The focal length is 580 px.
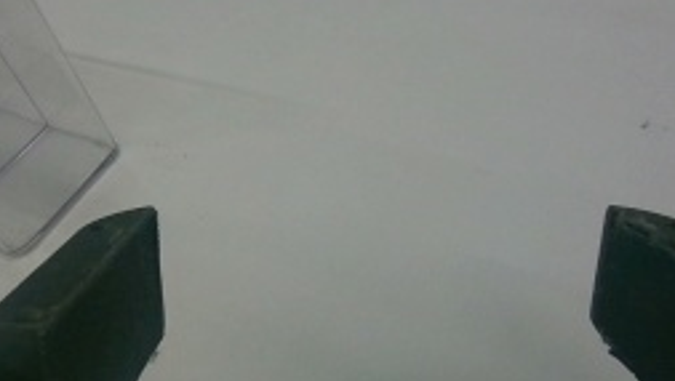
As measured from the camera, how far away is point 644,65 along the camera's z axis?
22.1cm

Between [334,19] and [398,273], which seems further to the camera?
[334,19]

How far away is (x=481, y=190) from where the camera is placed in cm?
19.2

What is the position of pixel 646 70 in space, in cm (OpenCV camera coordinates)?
(11.6, -4.5, 22.0)

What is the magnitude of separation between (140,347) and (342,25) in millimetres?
215

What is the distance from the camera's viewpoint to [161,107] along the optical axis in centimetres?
25.1

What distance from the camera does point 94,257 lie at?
0.248 ft

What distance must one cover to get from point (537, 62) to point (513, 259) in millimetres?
97

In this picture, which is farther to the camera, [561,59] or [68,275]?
[561,59]

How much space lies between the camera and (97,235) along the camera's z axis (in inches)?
3.26

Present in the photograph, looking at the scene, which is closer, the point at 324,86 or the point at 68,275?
the point at 68,275

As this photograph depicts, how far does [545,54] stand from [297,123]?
103 mm

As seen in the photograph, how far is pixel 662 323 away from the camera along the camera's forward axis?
0.267ft

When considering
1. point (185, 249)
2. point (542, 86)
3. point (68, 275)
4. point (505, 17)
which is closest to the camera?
point (68, 275)

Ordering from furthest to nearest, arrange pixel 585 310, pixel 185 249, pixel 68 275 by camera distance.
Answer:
pixel 185 249 > pixel 585 310 > pixel 68 275

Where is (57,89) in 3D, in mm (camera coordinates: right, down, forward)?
(-96, -35, 196)

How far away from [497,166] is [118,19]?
0.729ft

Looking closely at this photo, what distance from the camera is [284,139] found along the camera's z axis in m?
0.223

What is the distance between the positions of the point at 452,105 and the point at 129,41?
6.74 inches

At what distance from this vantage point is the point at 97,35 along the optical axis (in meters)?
0.303

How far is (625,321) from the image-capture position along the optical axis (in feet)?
0.294

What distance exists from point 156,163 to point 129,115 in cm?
3.8

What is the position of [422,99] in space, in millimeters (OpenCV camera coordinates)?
(33, -35, 227)
